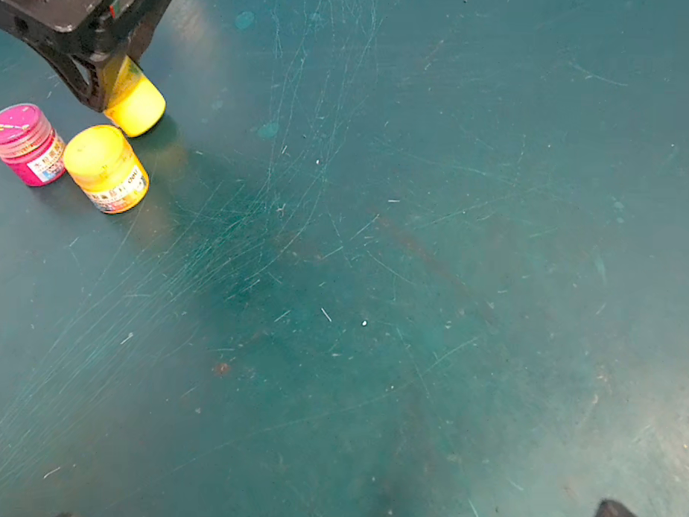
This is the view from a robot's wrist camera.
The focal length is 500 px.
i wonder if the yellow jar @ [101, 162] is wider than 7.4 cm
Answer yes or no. no
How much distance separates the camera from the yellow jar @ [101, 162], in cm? 25.1 cm
